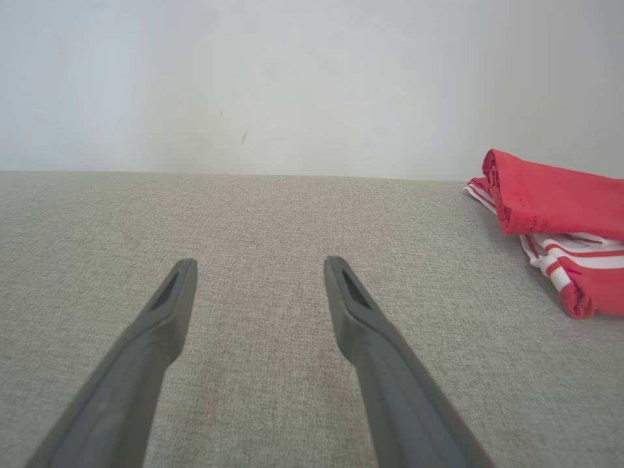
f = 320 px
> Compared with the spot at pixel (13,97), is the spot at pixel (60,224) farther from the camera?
no
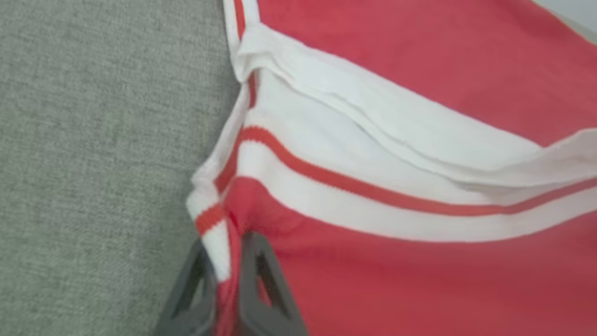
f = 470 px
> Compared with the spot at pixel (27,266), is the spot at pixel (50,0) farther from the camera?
yes
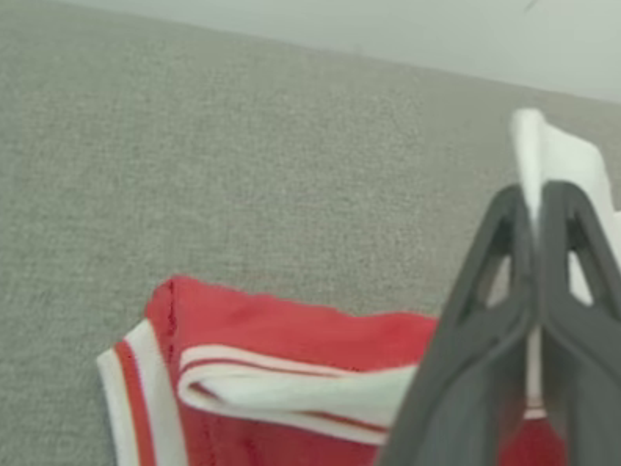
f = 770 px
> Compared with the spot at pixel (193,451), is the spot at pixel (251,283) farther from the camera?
yes
